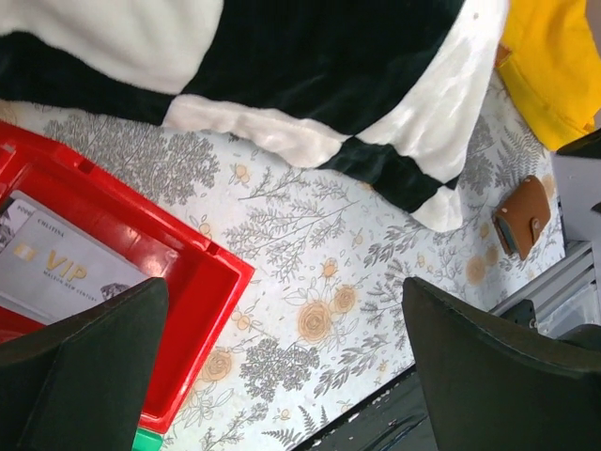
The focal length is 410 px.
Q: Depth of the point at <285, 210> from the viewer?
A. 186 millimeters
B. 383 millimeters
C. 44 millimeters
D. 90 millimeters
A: B. 383 millimeters
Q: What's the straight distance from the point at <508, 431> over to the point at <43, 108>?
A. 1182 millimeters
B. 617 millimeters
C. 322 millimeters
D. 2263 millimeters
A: C. 322 millimeters
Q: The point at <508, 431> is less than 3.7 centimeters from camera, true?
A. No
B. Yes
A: A. No
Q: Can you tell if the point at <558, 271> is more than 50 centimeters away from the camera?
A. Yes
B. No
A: A. Yes
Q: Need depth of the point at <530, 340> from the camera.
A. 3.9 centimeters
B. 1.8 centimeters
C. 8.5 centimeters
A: C. 8.5 centimeters
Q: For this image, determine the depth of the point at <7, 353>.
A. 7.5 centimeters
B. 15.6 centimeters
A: A. 7.5 centimeters
